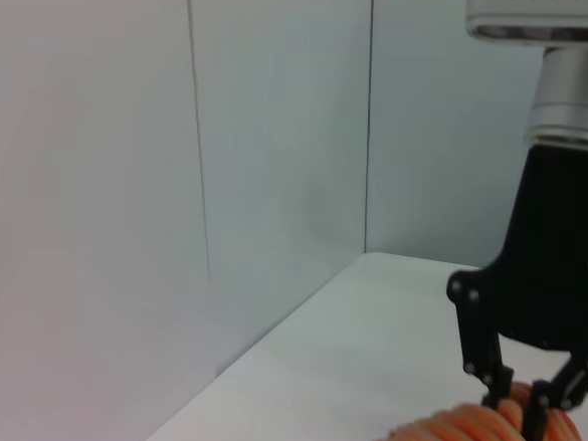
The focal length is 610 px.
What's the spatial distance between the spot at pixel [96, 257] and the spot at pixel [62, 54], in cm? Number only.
15.1
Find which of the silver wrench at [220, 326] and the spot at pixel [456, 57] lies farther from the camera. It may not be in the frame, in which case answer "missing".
missing
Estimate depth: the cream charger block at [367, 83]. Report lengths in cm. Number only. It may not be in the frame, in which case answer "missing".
missing
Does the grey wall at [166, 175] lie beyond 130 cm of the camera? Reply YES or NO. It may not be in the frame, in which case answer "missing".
NO.
